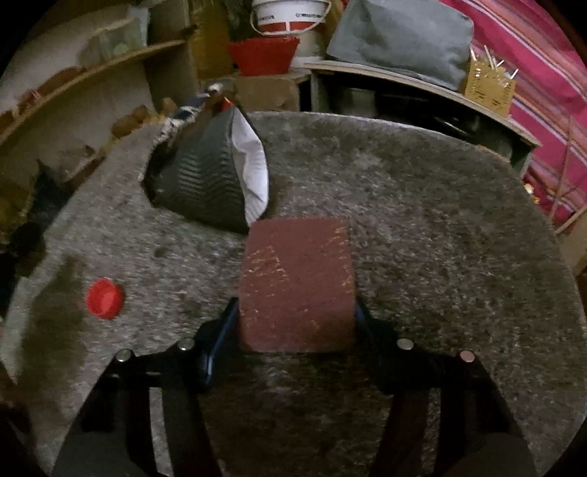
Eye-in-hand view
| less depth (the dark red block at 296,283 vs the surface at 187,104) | The dark red block at 296,283 |
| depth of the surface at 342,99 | 65.1 centimetres |
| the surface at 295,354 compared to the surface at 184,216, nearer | The surface at 295,354 |
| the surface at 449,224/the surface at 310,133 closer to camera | The surface at 449,224 |
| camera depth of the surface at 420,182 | 19.7 centimetres |
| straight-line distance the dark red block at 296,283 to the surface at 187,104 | 16.6 centimetres |
